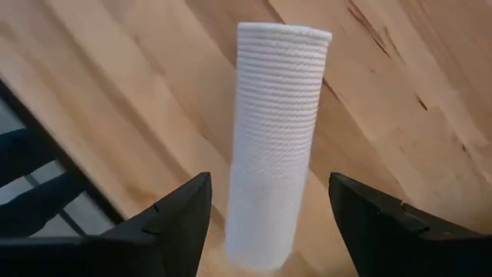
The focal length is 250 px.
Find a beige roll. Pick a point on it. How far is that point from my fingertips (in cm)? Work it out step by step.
Where the fingertips would meet: pixel (274, 182), depth ~ 10.9 cm
Beige roll: pixel (273, 138), depth ~ 15.0 cm
Forward = object depth - fingertip depth = 15.0 - 10.9 = 4.1 cm
Right of the fingertips ~ 0.3 cm
Down from the fingertips ~ -1.9 cm
Straight-line distance = sqrt(forward**2 + right**2 + down**2) = sqrt(4.1**2 + 0.3**2 + (-1.9)**2) = 4.5 cm
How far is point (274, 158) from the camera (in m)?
0.154
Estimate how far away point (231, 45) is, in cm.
17.2
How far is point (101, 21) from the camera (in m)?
0.191
